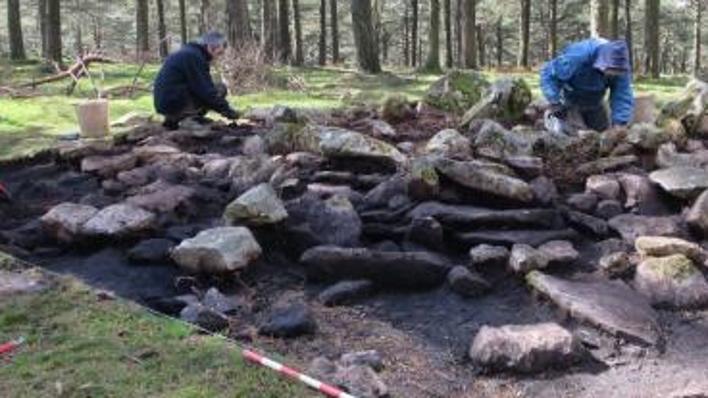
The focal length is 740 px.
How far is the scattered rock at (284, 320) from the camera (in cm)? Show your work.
Opposite edges: (258, 328), (316, 318)
True size ≈ 27.8 cm
Apparent size = √((316 − 258)² + (328 − 318)²) = 59 px
Depth = focal length × true size ÷ apparent size = 740 × 27.8 ÷ 59 = 348.7 cm
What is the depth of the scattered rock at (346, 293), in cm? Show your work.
Opposite edges: (318, 297), (374, 287)
True size ≈ 30.7 cm
Apparent size = √((374 − 318)² + (297 − 287)²) = 57 px
Depth = focal length × true size ÷ apparent size = 740 × 30.7 ÷ 57 = 398.6 cm
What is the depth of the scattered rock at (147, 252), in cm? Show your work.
Opposite edges: (126, 251), (172, 251)
True size ≈ 27.2 cm
Apparent size = 172 − 126 = 46 px
Depth = focal length × true size ÷ apparent size = 740 × 27.2 ÷ 46 = 437.6 cm
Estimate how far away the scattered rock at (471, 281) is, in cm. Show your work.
Opposite edges: (449, 270), (489, 292)
True size ≈ 24.6 cm
Apparent size = √((489 − 449)² + (292 − 270)²) = 46 px
Depth = focal length × true size ÷ apparent size = 740 × 24.6 ÷ 46 = 395.7 cm
